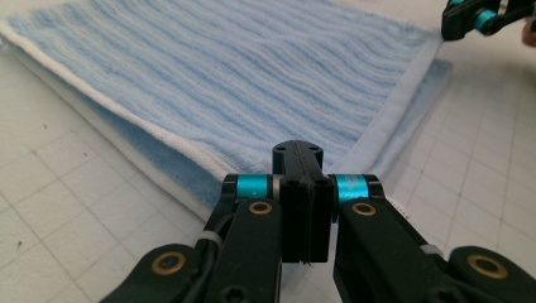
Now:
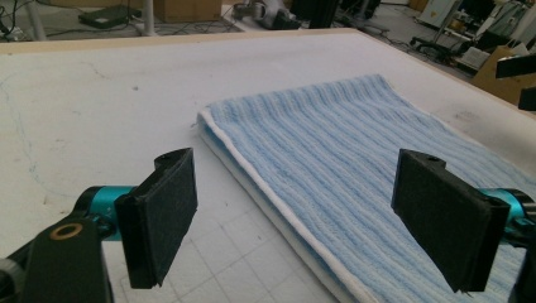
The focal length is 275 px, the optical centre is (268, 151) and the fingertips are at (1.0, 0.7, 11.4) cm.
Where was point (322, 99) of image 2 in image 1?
out of view
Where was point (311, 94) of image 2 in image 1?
out of view
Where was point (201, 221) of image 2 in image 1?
[5, 150]
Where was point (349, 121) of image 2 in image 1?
[211, 9]
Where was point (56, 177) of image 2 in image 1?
out of view
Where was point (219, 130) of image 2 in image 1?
[17, 37]
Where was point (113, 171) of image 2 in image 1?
out of view
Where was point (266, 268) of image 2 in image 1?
[88, 184]
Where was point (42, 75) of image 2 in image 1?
out of view
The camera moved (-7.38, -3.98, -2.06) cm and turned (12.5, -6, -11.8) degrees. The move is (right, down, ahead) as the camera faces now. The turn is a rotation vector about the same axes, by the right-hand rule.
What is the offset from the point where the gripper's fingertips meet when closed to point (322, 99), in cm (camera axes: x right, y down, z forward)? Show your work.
In image 1: out of view, so can't triangulate
Depth ≈ 31.2 cm
Right of the camera = (x - centre x) · depth / focal length = (322 - 268) · 31.2 / 275 = 6.1 cm
Down from the camera = (y - centre y) · depth / focal length = (99 - 151) · 31.2 / 275 = -5.9 cm
From the fingertips = (right, down, depth) - fingertips = (6.1, -5.9, 31.2) - (1.0, 0.7, 11.4) = (5.1, -6.6, 19.8) cm
Would the fingertips close on that exact spot? no
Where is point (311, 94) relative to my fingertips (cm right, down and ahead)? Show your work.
In image 1: out of view, so can't triangulate
Depth ≈ 30.2 cm
Right of the camera = (x - centre x) · depth / focal length = (311 - 268) · 30.2 / 275 = 4.7 cm
Down from the camera = (y - centre y) · depth / focal length = (94 - 151) · 30.2 / 275 = -6.3 cm
From the fingertips = (right, down, depth) - fingertips = (4.7, -6.3, 30.2) - (1.0, 0.7, 11.4) = (3.7, -7.0, 18.8) cm
Would the fingertips close on that exact spot? no
